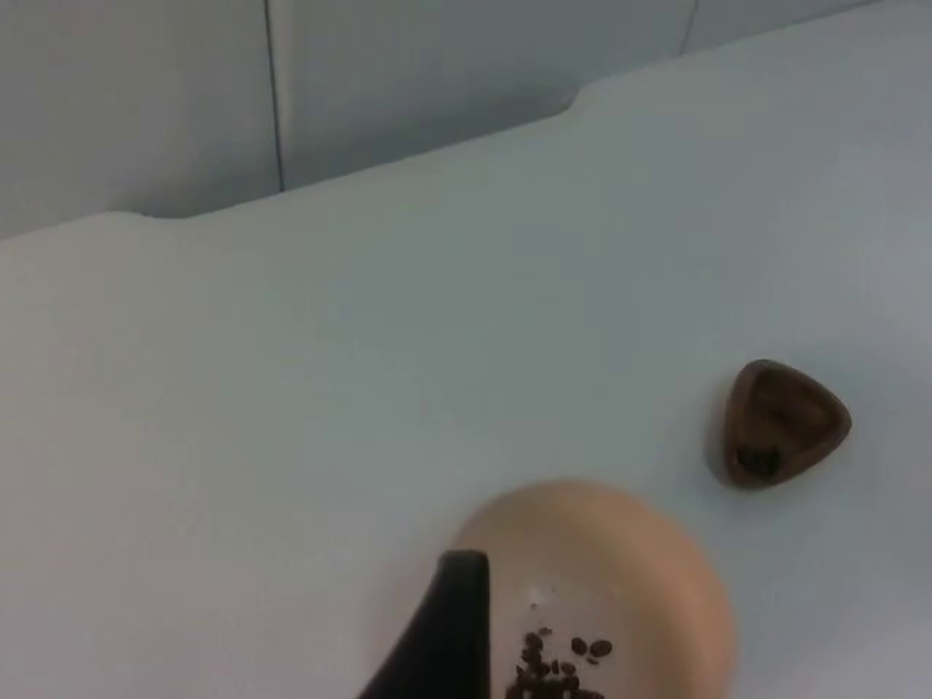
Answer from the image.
(1) How wide does the cup located at (779, 423) measure? [mm] Format: JSON
Solution: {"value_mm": 69}
(2) The cup located at (779, 423) and the beans located at (554, 672): which one is nearer to the camera? Format: JSON
Solution: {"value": "beans"}
